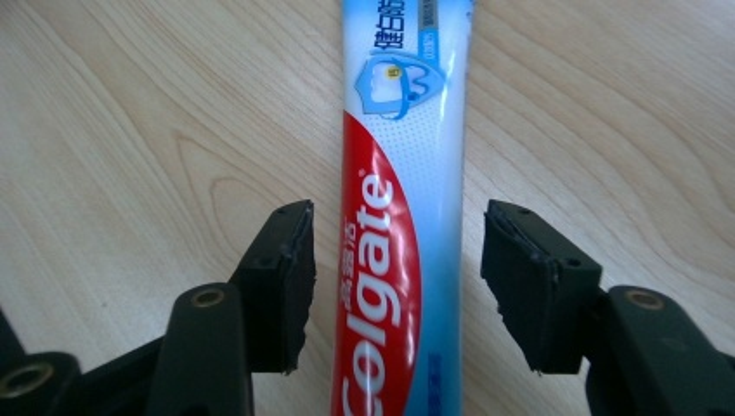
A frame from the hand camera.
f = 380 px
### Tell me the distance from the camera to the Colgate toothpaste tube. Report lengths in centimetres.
9.6 centimetres

